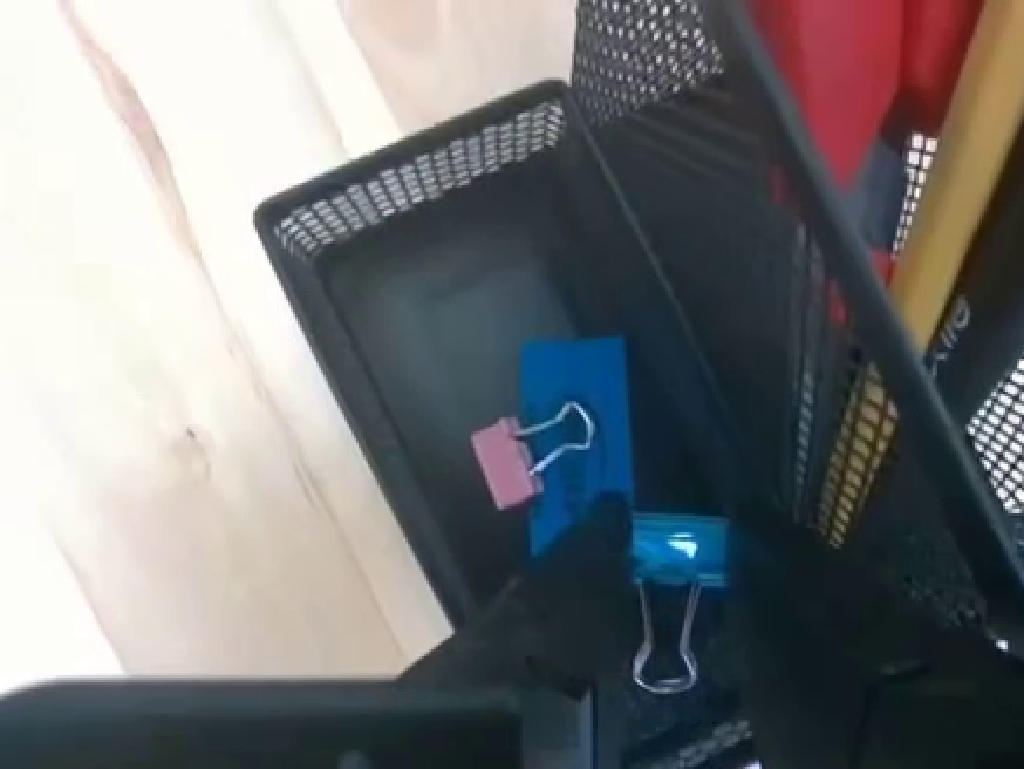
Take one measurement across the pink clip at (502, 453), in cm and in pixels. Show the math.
Physical span: about 1.5 cm
Edge pixels: (492, 427), (522, 503)
Apparent span = sqrt((522 - 492)^2 + (503 - 427)^2) = 82 px
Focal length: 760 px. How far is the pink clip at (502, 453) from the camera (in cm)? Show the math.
Distance from the camera = focal length * physical span / apparent span = 760 * 1.5 / 82 = 13.9 cm
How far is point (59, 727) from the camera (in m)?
0.034
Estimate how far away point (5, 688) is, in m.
0.138
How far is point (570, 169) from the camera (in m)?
0.144
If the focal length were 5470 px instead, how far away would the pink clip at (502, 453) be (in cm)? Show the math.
Distance from the camera = focal length * physical span / apparent span = 5470 * 1.5 / 82 = 100.1 cm
